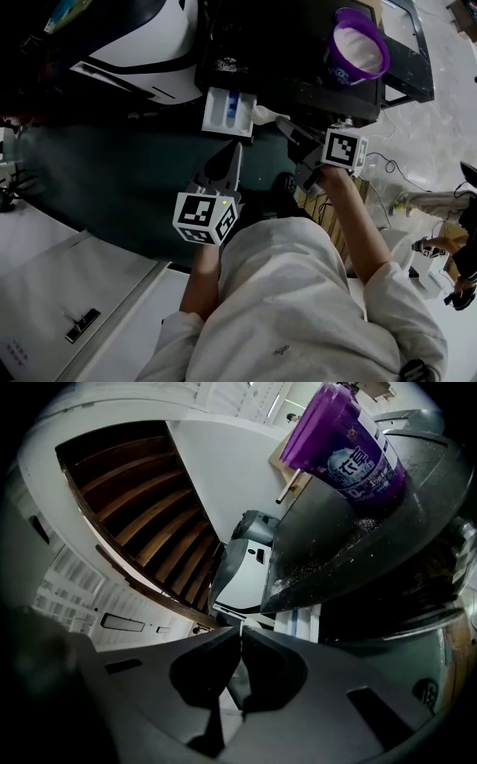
What's the length of the vector from the drawer at (302, 625) to pixel (216, 539)? Tell me briefly. -> That's roughly 76.6 inches.
What's the length of the vector from pixel (155, 641) to pixel (276, 650)? Tell me briefly. -> That's roughly 198.2 inches.
What's the length of the vector from pixel (224, 559) to pixel (273, 597)? Tell me briefly. -> That's roughly 16.0 inches.
What's the length of the vector from pixel (305, 479) to pixel (276, 643)? Tell me briefly. -> That's roughly 32.2 inches.
So how far away from us is the drawer at (302, 625) in this picture? Tell me briefly. -> I'd say 10.0 inches.
Which has more distance from the camera: pixel (273, 597) or pixel (276, 650)? Tell me briefly. -> Pixel (273, 597), it's more distant.
